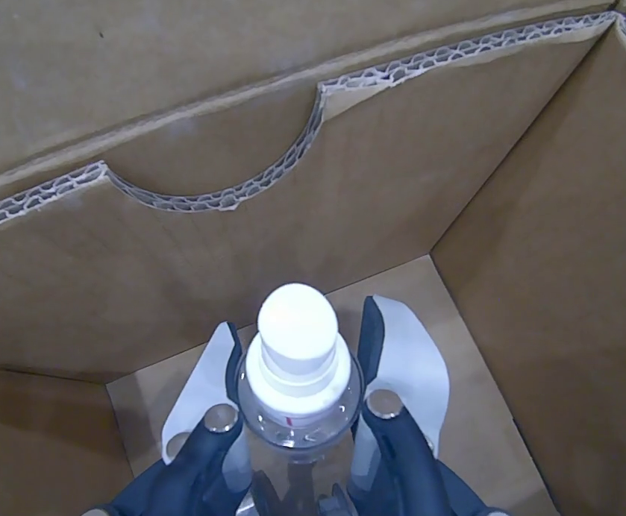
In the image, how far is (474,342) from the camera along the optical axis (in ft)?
0.710

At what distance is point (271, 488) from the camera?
7.11 inches

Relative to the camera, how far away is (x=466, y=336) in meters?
0.218

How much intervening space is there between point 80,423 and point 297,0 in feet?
0.629

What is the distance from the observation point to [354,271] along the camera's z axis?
0.685 ft

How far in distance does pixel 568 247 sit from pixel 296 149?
0.119 m

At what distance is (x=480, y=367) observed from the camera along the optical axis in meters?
0.211

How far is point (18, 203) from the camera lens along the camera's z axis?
0.080 metres

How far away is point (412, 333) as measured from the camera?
107mm

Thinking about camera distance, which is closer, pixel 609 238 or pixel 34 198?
pixel 34 198

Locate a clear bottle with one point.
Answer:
(301, 417)

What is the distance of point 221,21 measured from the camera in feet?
0.228

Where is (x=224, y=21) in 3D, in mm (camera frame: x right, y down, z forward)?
(-16, -43, 70)

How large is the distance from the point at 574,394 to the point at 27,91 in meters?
0.221

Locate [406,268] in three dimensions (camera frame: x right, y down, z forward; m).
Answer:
(0.060, 0.009, 0.234)

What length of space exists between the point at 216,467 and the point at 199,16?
91mm

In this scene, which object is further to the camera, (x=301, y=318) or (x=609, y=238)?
(x=609, y=238)

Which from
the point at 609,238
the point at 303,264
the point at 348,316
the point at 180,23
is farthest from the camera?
the point at 348,316
